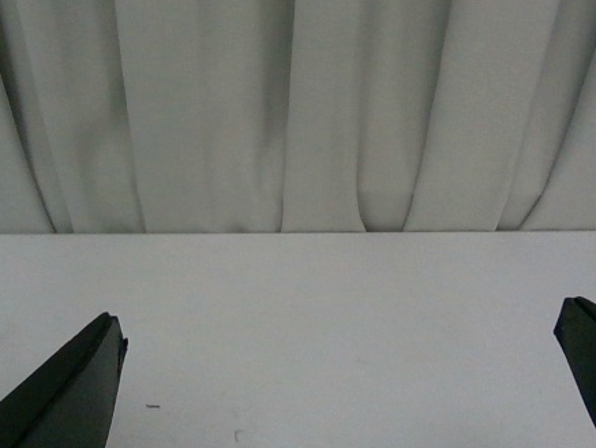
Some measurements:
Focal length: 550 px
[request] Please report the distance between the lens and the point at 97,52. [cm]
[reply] It's about 44.1 cm away.
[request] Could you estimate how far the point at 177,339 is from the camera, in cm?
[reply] The camera is 45.4 cm from the point at 177,339.
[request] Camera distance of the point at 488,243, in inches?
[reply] The point at 488,243 sits about 22.2 in away.
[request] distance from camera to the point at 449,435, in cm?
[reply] 38.3 cm, roughly.
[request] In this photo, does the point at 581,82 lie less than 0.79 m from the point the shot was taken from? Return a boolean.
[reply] true
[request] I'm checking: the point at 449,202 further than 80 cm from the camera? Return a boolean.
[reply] false
